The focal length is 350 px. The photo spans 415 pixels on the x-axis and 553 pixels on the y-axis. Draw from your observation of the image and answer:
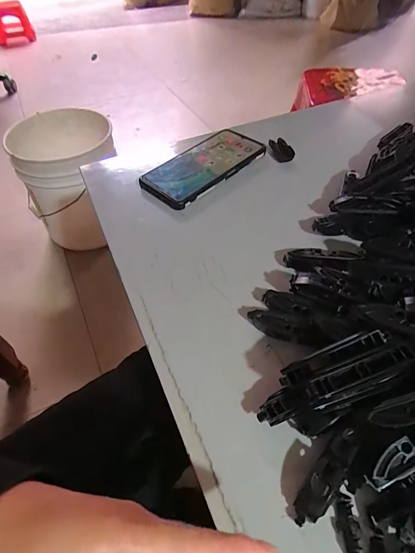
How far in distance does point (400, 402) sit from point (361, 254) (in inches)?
6.28

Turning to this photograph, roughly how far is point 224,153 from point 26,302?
1112mm

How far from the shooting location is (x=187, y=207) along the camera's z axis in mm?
410

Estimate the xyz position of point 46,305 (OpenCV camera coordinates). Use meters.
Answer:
(-0.593, 0.105, 1.272)

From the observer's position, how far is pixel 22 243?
1346 millimetres

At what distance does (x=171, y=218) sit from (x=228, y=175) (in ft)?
0.34

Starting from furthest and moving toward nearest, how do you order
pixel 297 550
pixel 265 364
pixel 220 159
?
pixel 220 159
pixel 265 364
pixel 297 550

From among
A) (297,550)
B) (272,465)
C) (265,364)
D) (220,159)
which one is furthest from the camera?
(220,159)

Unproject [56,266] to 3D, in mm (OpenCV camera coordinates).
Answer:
(-562, -39, 1287)

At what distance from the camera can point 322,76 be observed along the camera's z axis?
908 millimetres

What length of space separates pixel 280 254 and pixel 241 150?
7.20 inches

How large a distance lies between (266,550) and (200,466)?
0.260ft

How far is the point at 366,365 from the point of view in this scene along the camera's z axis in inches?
9.04

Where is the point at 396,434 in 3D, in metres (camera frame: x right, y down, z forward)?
(0.122, 0.102, 0.223)

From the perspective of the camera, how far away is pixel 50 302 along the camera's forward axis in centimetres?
127.2

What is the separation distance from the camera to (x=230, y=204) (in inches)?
16.75

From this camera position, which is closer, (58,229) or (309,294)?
(309,294)

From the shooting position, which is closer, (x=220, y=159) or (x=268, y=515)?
(x=268, y=515)

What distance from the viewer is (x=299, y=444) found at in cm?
24.6

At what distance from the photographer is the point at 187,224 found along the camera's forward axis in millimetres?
396

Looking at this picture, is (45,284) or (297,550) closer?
(297,550)

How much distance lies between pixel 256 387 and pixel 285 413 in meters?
0.04

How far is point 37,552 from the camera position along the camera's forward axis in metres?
0.15
